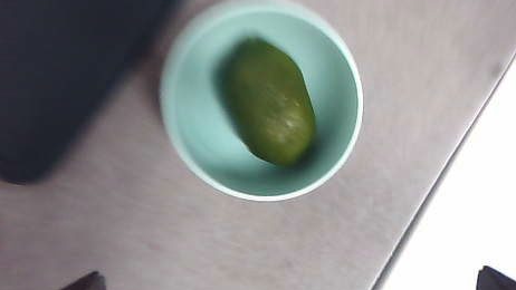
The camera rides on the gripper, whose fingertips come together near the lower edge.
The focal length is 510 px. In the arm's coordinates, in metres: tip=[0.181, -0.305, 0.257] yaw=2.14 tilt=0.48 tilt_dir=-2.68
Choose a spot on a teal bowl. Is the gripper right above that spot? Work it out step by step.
Teal bowl: at (207, 141)
Going straight down, the gripper lands at: (276, 241)
Gap right in the image ≈ -0.047 m
Gap up in the image ≈ 0.068 m
Image right, in the arm's axes = (cos(yaw), sin(yaw)) = (cos(2.14), sin(2.14)) = (-0.539, 0.842)
Image up, in the arm's axes = (-sin(yaw), cos(yaw)) = (-0.842, -0.539)
Move = gap right × image right + gap up × image up = -0.047 × (-0.539, 0.842) + 0.068 × (-0.842, -0.539) = (-0.032, -0.076) m
Target = tip + move = (0.181, -0.305) + (-0.032, -0.076) = (0.149, -0.381) m
Length of the move = √((-0.032)² + (-0.076)²) = 0.082 m
Lined up (within 0.02 m)? 0.082 ≥ 0.02, so no
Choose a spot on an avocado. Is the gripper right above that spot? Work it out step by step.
Avocado: at (268, 104)
Going straight down, the gripper lands at: (276, 241)
Gap right in the image ≈ -0.007 m
Gap up in the image ≈ 0.086 m
Image right, in the arm's axes = (cos(yaw), sin(yaw)) = (cos(2.14), sin(2.14)) = (-0.539, 0.842)
Image up, in the arm's axes = (-sin(yaw), cos(yaw)) = (-0.842, -0.539)
Move = gap right × image right + gap up × image up = -0.007 × (-0.539, 0.842) + 0.086 × (-0.842, -0.539) = (-0.069, -0.052) m
Target = tip + move = (0.181, -0.305) + (-0.069, -0.052) = (0.112, -0.357) m
Length of the move = √((-0.069)² + (-0.052)²) = 0.086 m
Lined up (within 0.02 m)? 0.086 ≥ 0.02, so no
